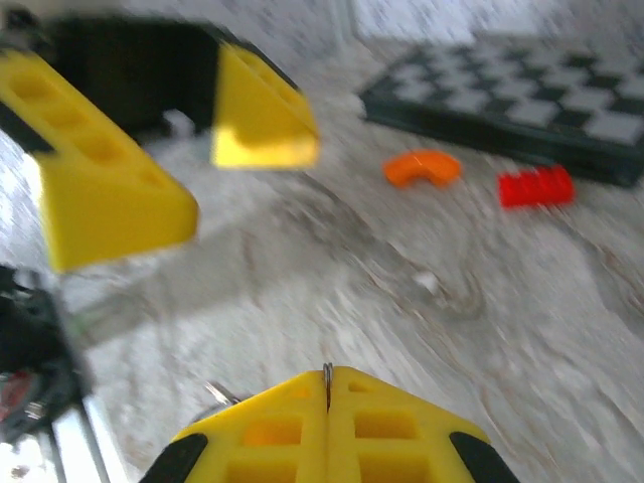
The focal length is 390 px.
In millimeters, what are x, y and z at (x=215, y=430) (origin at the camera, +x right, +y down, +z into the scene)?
(-18, 32, 66)

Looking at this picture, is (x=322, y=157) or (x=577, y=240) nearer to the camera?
(x=577, y=240)

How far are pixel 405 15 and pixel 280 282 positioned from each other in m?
0.62

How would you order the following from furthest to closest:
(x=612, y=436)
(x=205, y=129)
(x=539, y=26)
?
1. (x=539, y=26)
2. (x=612, y=436)
3. (x=205, y=129)

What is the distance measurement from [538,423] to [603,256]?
0.532 feet

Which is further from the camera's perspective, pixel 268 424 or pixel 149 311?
pixel 149 311

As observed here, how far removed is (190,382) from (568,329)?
1.040ft

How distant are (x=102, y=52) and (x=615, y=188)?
437 mm

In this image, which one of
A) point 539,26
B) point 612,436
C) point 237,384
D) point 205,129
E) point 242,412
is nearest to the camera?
point 242,412

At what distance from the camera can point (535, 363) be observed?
0.943 feet

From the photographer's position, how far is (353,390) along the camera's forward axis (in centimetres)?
8.1

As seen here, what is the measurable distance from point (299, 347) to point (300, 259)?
106 mm

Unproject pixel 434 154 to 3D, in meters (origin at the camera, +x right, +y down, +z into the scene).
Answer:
(0.128, -0.101, 0.453)

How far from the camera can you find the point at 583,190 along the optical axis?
389 millimetres

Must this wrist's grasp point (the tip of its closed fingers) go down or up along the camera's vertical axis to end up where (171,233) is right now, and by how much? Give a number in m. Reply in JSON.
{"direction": "up", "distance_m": 0.038}

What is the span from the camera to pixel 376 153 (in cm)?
52.1

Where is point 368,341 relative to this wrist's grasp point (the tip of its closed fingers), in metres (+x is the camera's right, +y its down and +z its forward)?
(0.038, 0.050, 0.242)

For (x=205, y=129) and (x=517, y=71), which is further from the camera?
(x=517, y=71)

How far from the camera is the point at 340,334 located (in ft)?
1.14

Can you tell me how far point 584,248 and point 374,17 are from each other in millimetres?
675

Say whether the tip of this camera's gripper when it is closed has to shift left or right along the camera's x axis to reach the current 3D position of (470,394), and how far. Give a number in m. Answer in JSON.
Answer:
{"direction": "right", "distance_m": 0.106}

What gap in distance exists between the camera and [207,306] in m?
0.41

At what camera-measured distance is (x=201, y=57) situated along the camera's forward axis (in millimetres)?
178

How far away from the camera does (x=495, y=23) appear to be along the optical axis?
2.059 ft

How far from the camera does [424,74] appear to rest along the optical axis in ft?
1.82

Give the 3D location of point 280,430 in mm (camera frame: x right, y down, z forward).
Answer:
(-8, 35, 73)

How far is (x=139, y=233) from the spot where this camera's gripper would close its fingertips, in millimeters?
64
